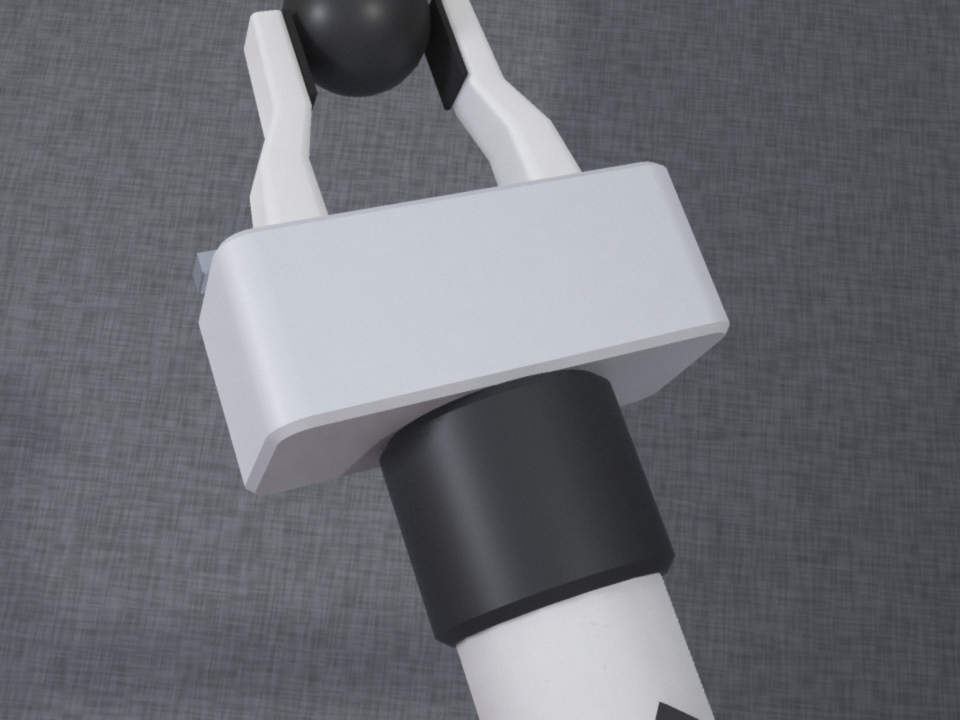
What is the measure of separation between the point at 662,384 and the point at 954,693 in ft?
3.13

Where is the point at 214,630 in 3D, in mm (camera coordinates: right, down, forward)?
(-251, 256, 1178)

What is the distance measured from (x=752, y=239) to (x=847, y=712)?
19.17 inches

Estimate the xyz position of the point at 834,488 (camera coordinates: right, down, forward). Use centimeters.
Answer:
(35.0, 12.7, 123.0)

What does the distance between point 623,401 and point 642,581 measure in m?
0.08

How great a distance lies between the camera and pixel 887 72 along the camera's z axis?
1.39 m

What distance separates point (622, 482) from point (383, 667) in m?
0.93

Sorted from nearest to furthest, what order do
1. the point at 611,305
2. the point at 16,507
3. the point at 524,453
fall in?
the point at 524,453 → the point at 611,305 → the point at 16,507

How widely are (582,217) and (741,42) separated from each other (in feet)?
3.85

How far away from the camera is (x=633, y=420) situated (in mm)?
1252

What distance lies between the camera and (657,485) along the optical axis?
4.033 feet

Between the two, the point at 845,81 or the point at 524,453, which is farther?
the point at 845,81

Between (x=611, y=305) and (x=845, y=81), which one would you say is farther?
(x=845, y=81)

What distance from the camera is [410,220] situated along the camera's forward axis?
11.60 inches

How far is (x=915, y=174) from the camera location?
4.427 ft

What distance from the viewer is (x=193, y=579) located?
1194mm

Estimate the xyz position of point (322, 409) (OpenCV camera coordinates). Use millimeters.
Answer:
(-34, 11, 271)

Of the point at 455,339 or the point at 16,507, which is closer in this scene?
the point at 455,339

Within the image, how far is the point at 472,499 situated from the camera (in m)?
0.28

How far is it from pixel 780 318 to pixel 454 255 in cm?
104.6

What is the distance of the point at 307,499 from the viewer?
1.22 metres

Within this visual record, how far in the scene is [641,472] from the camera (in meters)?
0.30

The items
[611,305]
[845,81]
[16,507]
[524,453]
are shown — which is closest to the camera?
[524,453]
